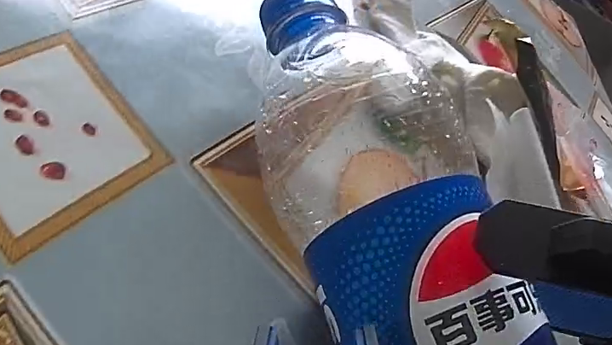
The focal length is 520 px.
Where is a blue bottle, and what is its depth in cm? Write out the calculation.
Position in the image: (372, 181)
Endpoints: (307, 266), (485, 189)
Apparent span = √((485 − 307)² + (266 − 189)²) = 194 px
Actual span ≈ 5.5 cm
Depth = focal length × actual span ÷ apparent span = 520 × 5.5 ÷ 194 = 14.7 cm
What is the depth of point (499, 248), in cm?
12.5
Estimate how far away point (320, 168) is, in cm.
15.0
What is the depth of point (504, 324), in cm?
12.6
